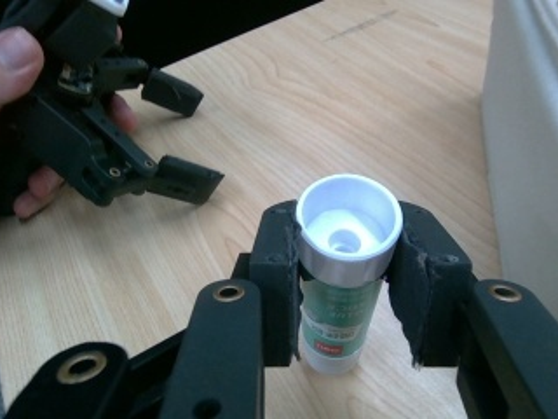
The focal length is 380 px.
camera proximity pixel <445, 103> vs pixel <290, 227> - pixel <290, 227>
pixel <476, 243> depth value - 8 inches
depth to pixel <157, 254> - 9 inches
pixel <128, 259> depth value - 9 inches
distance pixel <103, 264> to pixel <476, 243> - 8 inches
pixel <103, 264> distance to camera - 9 inches
